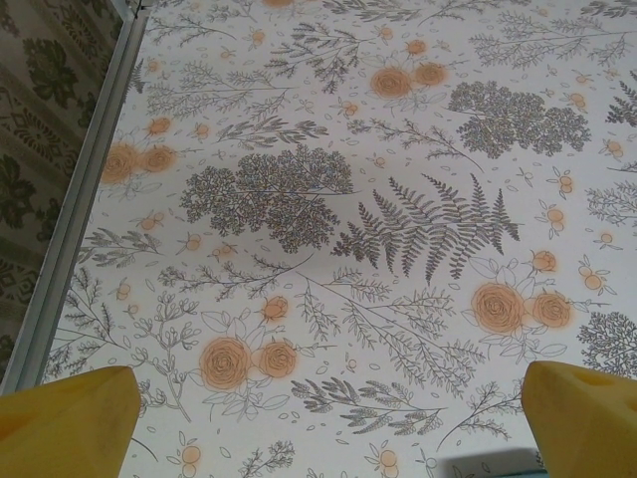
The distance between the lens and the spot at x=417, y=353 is 29.3 cm.
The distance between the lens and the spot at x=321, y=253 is 32.7 cm.
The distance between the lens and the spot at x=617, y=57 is 38.8 cm.
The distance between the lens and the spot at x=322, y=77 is 39.8 cm.
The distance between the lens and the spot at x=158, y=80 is 40.8 cm.
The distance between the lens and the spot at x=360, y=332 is 30.1 cm.
